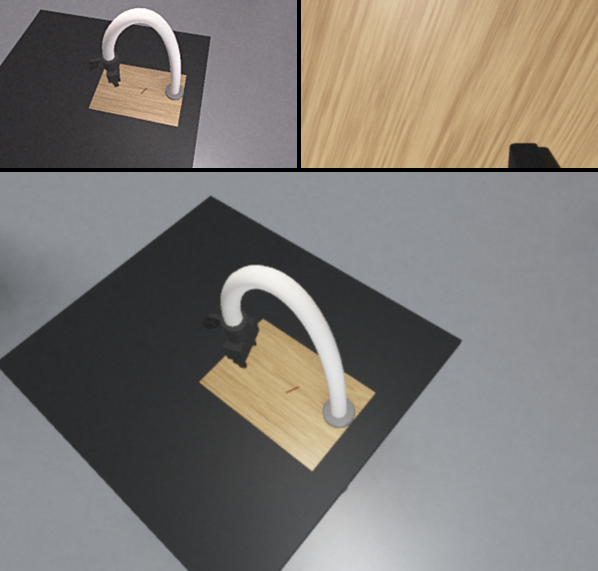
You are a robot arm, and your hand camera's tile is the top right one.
Input: How far is the spot at pixel <478, 48> from me, looking through this camera?
[A] 92 mm
[B] 240 mm
[C] 149 mm
[D] 57 mm
Output: [B]
Input: What's the camera's distance to the spot at pixel <466, 49>?
[A] 488 mm
[B] 239 mm
Output: [B]
Input: Between the spot at pixel <379, 140> and the spot at pixel <466, 49>, what's the distance?
[A] 73 mm
[B] 47 mm
Output: [A]
Input: Tell me the distance from the camera to the spot at pixel <373, 9>.
[A] 228 mm
[B] 486 mm
Output: [A]
Input: does the spot at pixel <411, 91> exceed 100 mm in distance from the camera
[A] Yes
[B] No
Output: [A]
Input: Is the spot at pixel <379, 140> less than 500 mm away from where the picture was taken?
[A] No
[B] Yes
Output: [B]
